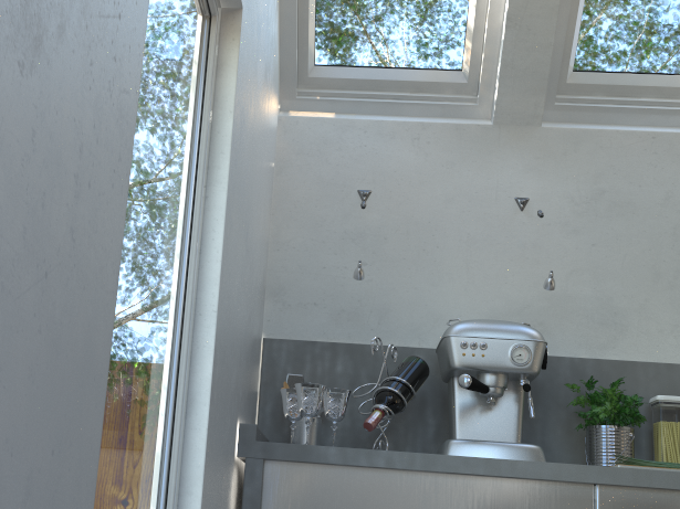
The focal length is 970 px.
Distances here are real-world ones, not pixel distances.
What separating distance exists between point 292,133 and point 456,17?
0.75 meters

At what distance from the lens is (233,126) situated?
249 centimetres

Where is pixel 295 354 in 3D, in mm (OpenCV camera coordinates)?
(-166, 364, 3479)

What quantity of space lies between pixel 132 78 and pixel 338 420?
1815 mm

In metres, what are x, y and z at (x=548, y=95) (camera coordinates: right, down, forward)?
(0.79, -0.60, 3.77)

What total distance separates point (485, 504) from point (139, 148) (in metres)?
1.60

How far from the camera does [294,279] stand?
357 cm

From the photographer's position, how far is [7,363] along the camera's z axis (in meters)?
0.91

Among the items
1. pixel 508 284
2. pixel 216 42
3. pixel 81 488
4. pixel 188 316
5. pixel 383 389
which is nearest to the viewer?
pixel 81 488

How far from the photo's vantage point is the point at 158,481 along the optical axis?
2062 mm

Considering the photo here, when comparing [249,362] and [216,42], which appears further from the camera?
[249,362]

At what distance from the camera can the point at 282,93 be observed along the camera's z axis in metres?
3.80

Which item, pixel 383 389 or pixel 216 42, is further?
pixel 383 389

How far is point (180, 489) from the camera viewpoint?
87.0 inches

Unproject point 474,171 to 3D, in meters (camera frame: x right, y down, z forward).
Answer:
(0.50, -0.31, 3.69)

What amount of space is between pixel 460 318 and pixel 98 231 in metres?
2.43

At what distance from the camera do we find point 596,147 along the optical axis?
12.2ft

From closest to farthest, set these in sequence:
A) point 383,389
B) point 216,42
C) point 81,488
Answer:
point 81,488
point 216,42
point 383,389

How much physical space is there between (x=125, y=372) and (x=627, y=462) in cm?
183

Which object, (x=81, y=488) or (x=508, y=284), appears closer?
(x=81, y=488)

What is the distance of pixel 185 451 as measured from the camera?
224 centimetres

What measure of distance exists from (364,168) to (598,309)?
99cm

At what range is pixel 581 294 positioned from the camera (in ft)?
11.7
